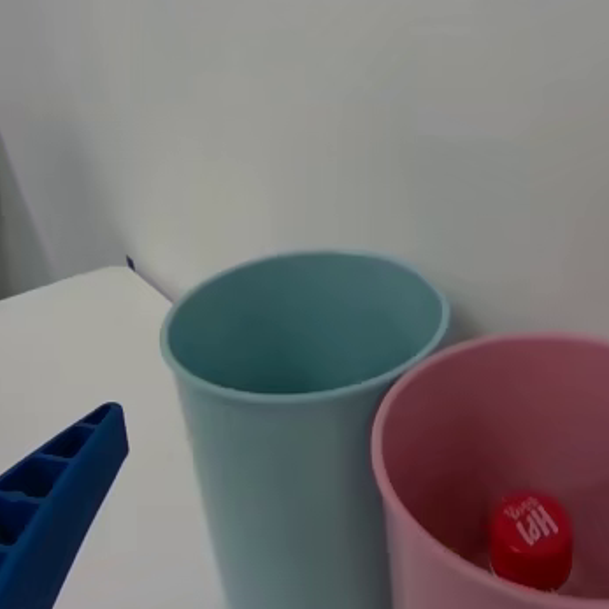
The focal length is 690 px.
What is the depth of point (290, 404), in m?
0.326
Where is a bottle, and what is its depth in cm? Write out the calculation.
Location: (532, 541)
Opposite edges: (490, 537), (572, 545)
Apparent span = sqrt((572 - 490)^2 + (545 - 537)^2) = 82 px
Actual span: about 4.2 cm
Depth = focal length * actual span / apparent span = 690 * 4.2 / 82 = 35.3 cm
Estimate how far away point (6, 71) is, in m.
1.224
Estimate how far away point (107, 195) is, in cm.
96.5
